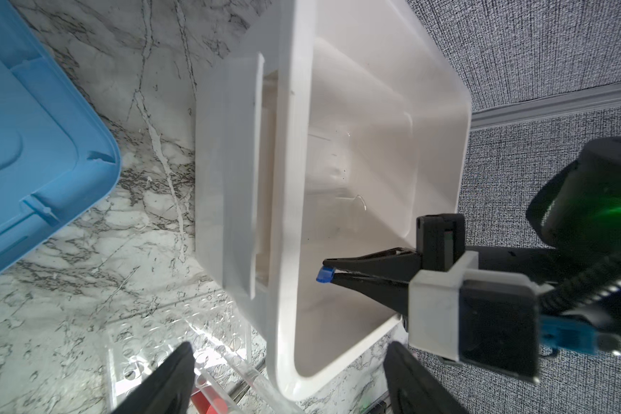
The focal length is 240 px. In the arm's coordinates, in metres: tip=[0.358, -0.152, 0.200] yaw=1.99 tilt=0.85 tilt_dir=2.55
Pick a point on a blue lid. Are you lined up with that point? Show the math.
Blue lid: pixel (27, 150)
Spot straight below the gripper: (147, 268)
Error right in the image ≈ -0.074 m
Error up in the image ≈ 0.093 m
Image right, in the arm's axes = (cos(yaw), sin(yaw)) = (cos(1.99), sin(1.99)) = (-0.407, 0.913)
Image up, in the arm's axes = (-sin(yaw), cos(yaw)) = (-0.913, -0.407)
Move = error right × image right + error up × image up = -0.074 × (-0.407, 0.913) + 0.093 × (-0.913, -0.407) = (-0.055, -0.105) m
Goal = tip + move = (0.358, -0.152) + (-0.055, -0.105) = (0.303, -0.257) m
Length of the move = √((-0.055)² + (-0.105)²) = 0.119 m
Lined up (within 0.02 m)? 0.119 ≥ 0.02, so no
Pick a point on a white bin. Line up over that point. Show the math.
White bin: pixel (351, 63)
Spot straight below the gripper: (147, 268)
Error right in the image ≈ 0.154 m
Error up in the image ≈ 0.189 m
Image right, in the arm's axes = (cos(yaw), sin(yaw)) = (cos(1.99), sin(1.99)) = (-0.407, 0.913)
Image up, in the arm's axes = (-sin(yaw), cos(yaw)) = (-0.913, -0.407)
Move = error right × image right + error up × image up = 0.154 × (-0.407, 0.913) + 0.189 × (-0.913, -0.407) = (-0.235, 0.064) m
Goal = tip + move = (0.358, -0.152) + (-0.235, 0.064) = (0.123, -0.088) m
Length of the move = √((-0.235)² + 0.064²) = 0.244 m
Lined up to begin with (within 0.02 m)? 0.244 ≥ 0.02, so no
